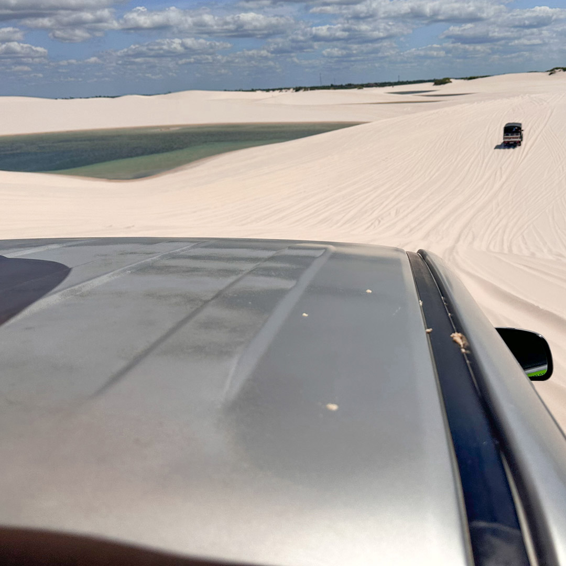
* **farther target (the point at (x=275, y=333), the black mirror housing):** The black mirror housing
* **the point at (x=74, y=361) depth:** 209 centimetres
* **d(the black mirror housing at (x=529, y=352), the point at (x=275, y=333)):** 97 centimetres
* **the point at (x=267, y=371) camera depth:** 205 centimetres
